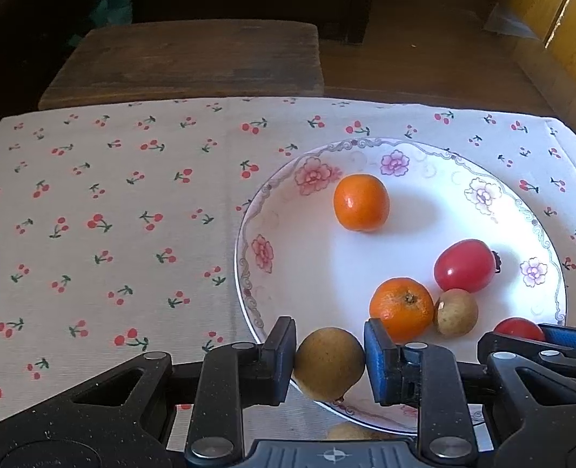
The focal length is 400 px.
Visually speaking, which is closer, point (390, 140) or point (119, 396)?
point (119, 396)

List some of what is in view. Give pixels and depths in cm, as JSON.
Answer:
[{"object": "dark wooden stool", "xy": [189, 59], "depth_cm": 36.6}, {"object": "white floral plate", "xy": [281, 269], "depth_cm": 21.9}, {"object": "small brown fruit", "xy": [455, 313], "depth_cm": 18.8}, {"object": "red tomato", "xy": [465, 265], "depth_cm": 20.5}, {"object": "cherry-print cloth", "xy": [76, 248], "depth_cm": 23.4}, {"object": "brown round fruit", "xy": [328, 362], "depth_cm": 13.5}]

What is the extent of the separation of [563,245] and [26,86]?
2.047ft

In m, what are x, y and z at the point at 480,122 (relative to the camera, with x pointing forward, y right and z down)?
(0.325, 0.171, -0.101)

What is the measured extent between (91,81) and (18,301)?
23.2 centimetres

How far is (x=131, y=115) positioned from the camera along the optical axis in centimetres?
31.4

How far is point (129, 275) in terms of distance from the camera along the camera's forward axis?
0.742 feet

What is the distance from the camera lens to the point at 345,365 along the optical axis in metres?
0.135

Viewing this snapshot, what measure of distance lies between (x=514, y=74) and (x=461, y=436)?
112.5 centimetres

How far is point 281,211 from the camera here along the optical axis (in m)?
0.233

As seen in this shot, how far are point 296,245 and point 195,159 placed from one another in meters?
0.110

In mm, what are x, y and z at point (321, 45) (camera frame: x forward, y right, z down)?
(862, 70, -436)

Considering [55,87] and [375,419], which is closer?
[375,419]

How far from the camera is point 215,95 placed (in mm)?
331

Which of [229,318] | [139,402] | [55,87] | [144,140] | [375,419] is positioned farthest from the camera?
[55,87]

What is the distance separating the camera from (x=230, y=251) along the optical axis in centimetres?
24.1

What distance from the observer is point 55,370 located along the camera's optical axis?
18.4 cm

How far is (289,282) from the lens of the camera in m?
0.217
